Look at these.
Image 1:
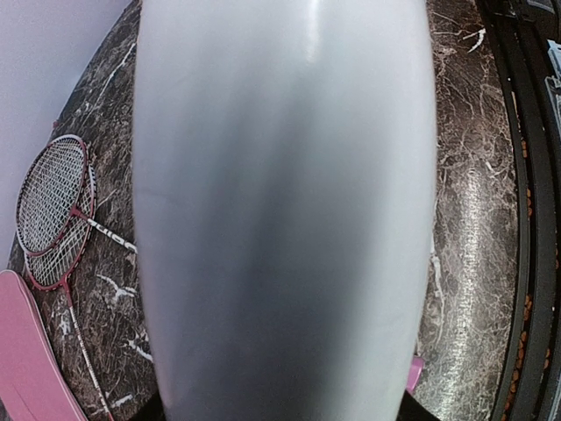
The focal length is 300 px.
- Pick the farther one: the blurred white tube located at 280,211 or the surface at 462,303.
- The surface at 462,303.
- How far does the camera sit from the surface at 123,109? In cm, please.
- 39.0 centimeters.
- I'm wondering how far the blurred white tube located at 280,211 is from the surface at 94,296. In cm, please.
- 34.2 centimeters.
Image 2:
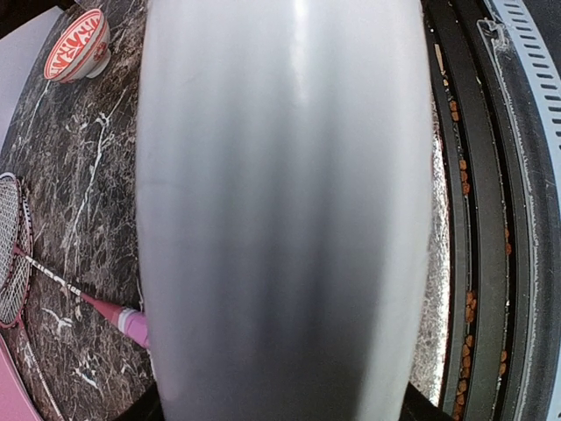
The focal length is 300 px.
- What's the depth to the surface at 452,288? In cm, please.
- 16.3 centimeters.
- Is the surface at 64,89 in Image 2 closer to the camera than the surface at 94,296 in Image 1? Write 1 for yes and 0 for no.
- 0
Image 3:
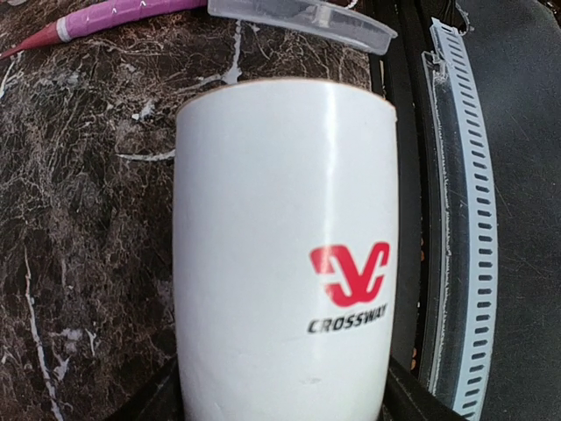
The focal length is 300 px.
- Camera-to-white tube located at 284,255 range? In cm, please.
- 5.4 centimeters.
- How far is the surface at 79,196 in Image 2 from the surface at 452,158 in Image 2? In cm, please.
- 35.7 centimeters.
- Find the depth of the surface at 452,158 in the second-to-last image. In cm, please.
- 18.0 centimeters.
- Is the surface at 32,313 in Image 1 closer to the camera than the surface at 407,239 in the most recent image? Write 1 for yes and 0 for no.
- 0
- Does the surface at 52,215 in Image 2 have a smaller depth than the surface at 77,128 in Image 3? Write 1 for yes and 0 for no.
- 0
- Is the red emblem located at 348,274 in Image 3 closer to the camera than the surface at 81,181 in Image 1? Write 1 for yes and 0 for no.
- 1
